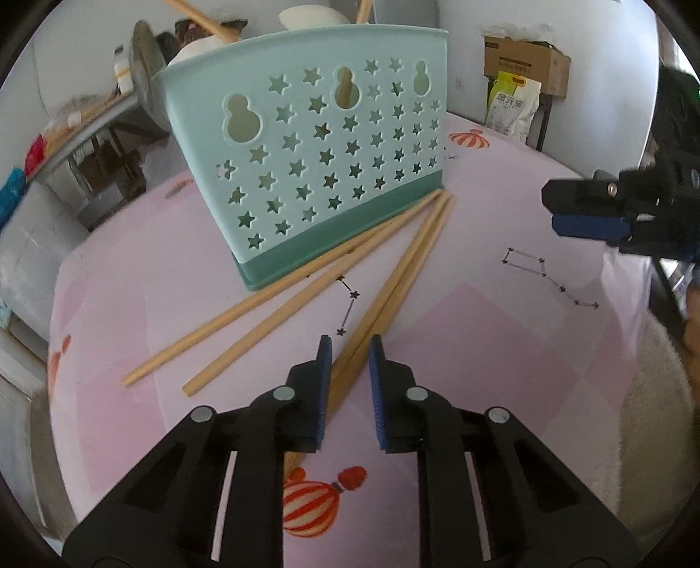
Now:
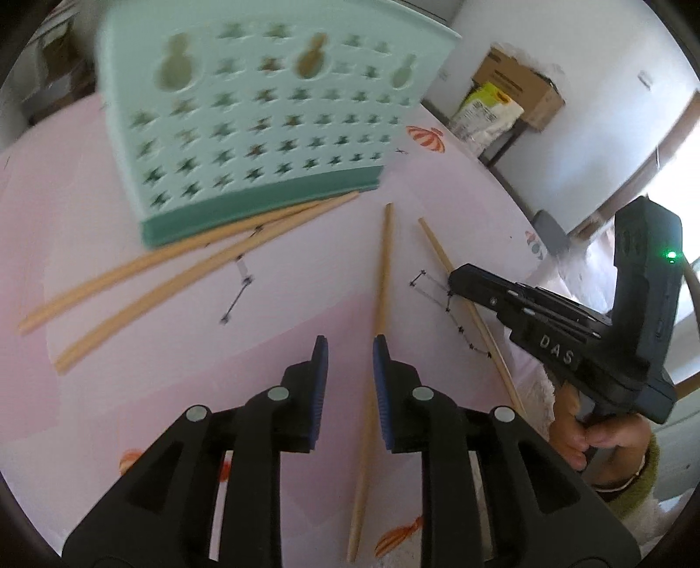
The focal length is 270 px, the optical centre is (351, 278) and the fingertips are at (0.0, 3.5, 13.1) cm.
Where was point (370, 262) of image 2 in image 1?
[461, 253]
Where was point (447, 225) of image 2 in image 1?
[517, 206]
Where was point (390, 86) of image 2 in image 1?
[416, 95]
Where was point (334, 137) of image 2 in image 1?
[391, 153]
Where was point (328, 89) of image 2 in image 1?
[370, 112]
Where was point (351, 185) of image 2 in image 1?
[422, 195]
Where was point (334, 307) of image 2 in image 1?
[441, 298]
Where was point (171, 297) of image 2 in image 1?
[284, 324]
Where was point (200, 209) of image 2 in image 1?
[294, 243]
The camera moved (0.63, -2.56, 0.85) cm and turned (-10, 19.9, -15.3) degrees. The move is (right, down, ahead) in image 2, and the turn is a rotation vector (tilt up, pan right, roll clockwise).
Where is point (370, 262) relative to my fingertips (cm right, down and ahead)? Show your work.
In image 1: (461, 253)
Lens distortion: small
With the camera's turn undone = (461, 253) rotated by (10, -19.9, 15.3) degrees = (372, 225)
Disparity in y = 225 − 262 = -37 px
Pixels from centre = 225 − 278 = -53 px
Depth = (focal length × move down − pixels from centre × move ahead) ÷ disparity = (270 × (-2.56) − (-53) × 0.85) ÷ (-37) = (-691.2 − (-45.05)) ÷ (-37) = -646.15 ÷ (-37) = 17.5 cm
Right of the camera = (x − centre x) × depth ÷ focal length = (370 − 351) × 17.5 ÷ 270 = 1.2 cm
Down from the camera = (y − centre y) × depth ÷ focal length = (262 − 278) × 17.5 ÷ 270 = -1.0 cm
Offset = (right, down, depth) − fingertips = (1.2, -1.0, 17.5) − (0.0, 3.5, 13.1) = (1.2, -4.5, 4.4) cm
Between the fingers? no
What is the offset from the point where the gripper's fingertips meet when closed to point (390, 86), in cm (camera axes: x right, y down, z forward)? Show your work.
In image 1: (416, 95)
Lens distortion: too large to triangulate
Depth by eye ≈ 12.6 cm
Right of the camera ≈ 2.2 cm
Down from the camera ≈ -11.1 cm
Offset = (right, down, depth) − fingertips = (2.2, -11.1, 12.6) − (0.0, 3.5, 13.1) = (2.2, -14.6, -0.5) cm
Between the fingers? no
